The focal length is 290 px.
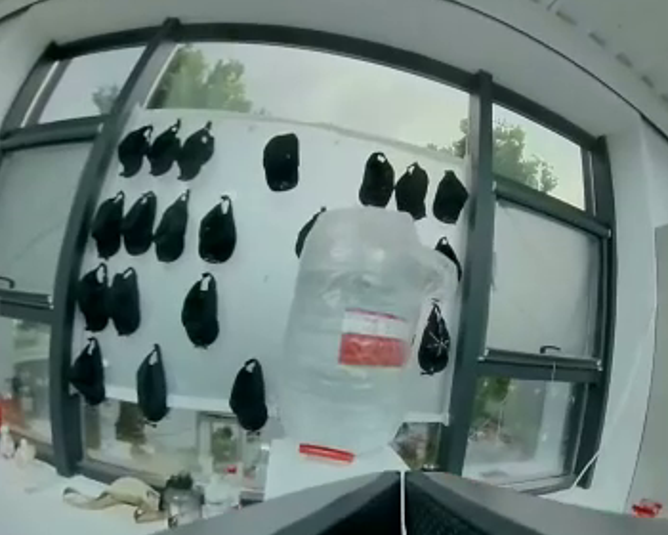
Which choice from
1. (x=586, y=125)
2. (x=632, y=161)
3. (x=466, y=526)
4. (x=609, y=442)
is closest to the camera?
(x=466, y=526)

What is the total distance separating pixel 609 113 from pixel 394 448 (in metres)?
2.23

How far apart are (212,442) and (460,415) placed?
102.9cm

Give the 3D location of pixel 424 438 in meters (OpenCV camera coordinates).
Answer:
(0.380, 0.746, 1.065)

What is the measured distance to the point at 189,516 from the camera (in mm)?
711

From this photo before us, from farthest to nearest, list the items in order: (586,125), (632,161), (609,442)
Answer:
(586,125)
(632,161)
(609,442)

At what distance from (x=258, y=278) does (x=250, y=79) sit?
98.1 cm

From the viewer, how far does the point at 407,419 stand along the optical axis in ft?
3.42

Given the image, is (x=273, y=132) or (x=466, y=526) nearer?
(x=466, y=526)

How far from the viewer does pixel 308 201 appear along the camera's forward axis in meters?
1.21

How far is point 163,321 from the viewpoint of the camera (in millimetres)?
1091

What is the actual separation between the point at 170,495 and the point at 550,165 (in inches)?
90.34

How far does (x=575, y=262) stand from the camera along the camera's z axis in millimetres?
1191

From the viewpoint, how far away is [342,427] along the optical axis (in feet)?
1.54

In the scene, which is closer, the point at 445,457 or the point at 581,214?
the point at 445,457

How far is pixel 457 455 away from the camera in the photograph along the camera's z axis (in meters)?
0.93

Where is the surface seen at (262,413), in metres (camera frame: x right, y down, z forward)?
(-0.289, 0.535, 1.001)

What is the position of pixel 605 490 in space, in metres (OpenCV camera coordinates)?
(1.340, 1.074, 0.748)

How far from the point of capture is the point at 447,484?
0.08 metres

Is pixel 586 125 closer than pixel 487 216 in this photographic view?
No

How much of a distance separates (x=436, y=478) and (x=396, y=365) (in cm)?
44.4

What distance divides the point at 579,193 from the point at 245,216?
1.80m

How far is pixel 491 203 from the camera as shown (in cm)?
116.8
